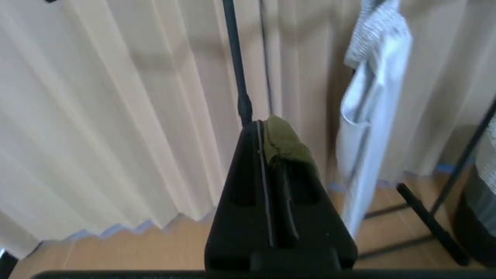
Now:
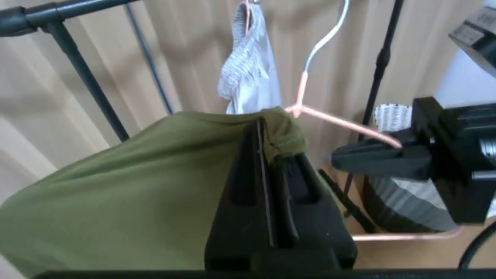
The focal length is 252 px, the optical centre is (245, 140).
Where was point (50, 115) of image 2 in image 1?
[168, 76]
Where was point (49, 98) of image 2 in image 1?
[172, 60]
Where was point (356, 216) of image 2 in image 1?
[444, 242]
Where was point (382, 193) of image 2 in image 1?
[487, 218]
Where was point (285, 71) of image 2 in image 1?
hidden
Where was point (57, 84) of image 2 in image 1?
[183, 46]
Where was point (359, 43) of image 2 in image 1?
[483, 41]
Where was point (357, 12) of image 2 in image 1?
out of view
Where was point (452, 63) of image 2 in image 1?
out of view
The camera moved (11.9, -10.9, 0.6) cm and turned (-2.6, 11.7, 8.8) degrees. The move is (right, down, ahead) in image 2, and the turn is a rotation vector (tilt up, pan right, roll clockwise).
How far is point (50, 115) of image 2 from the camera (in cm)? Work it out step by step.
Match in image 1: (168, 76)
Lens distortion: small
Without the rotation = (168, 76) rotated by (2.6, -11.7, -8.8) degrees = (95, 75)
Shift in x = 95 − 50 = 45 px
Pixels from centre = 95 − 245 = -150 px
Depth = (focal length × move right − pixels from centre × move ahead) ÷ shift = (252 × 11.9 − (-150) × 0.6) ÷ 45 = (2998.8 − (-90)) ÷ 45 = 3088.8 ÷ 45 = 68.6 cm
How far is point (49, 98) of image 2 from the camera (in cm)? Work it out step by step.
Match in image 1: (172, 60)
Lens distortion: small
Without the rotation = (172, 60) rotated by (2.6, -11.7, -8.8) degrees = (96, 57)
Shift in x = 96 − 49 = 47 px
Pixels from centre = 96 − 245 = -149 px
Depth = (focal length × move right − pixels from centre × move ahead) ÷ shift = (252 × 11.9 − (-149) × 0.6) ÷ 47 = (2998.8 − (-89.4)) ÷ 47 = 3088.2 ÷ 47 = 65.7 cm
